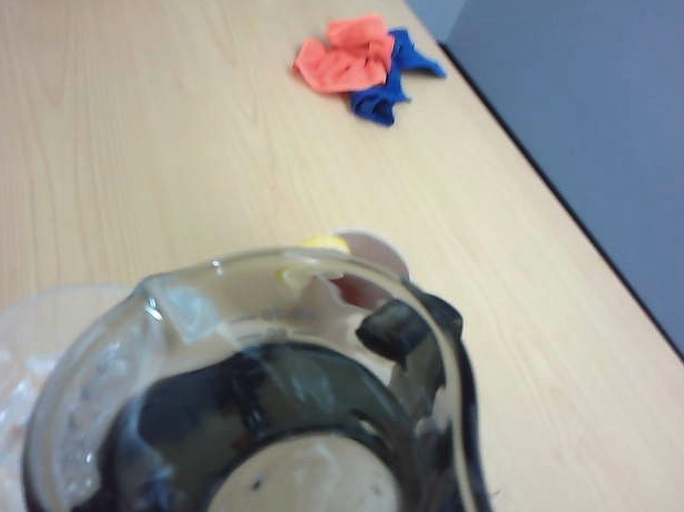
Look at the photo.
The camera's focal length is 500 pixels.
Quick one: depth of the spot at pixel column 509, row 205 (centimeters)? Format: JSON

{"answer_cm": 63.8}

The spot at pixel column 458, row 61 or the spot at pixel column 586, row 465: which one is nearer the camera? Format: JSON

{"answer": "spot at pixel column 586, row 465"}

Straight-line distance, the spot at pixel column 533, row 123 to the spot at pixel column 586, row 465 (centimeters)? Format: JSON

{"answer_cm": 185.0}

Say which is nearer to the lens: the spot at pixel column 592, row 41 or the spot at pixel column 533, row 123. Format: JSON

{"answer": "spot at pixel column 592, row 41"}

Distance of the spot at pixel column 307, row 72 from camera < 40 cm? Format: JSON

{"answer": false}

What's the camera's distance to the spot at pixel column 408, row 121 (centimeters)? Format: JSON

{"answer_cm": 68.1}

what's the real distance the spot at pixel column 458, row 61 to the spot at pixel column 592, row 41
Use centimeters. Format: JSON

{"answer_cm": 80.9}

